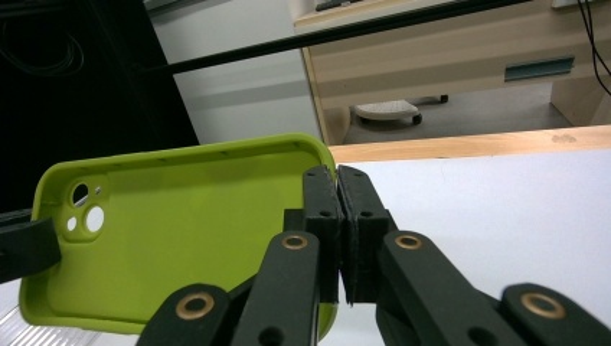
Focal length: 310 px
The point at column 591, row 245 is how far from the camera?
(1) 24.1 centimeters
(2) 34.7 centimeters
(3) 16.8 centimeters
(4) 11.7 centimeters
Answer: 1
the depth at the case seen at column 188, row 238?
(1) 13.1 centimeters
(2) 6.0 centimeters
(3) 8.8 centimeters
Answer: 1
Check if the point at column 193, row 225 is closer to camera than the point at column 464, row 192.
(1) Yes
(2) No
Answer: 1
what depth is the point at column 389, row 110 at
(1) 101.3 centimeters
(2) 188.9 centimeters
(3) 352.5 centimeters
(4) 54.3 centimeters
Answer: 2
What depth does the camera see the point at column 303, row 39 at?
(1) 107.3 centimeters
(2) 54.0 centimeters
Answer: 1
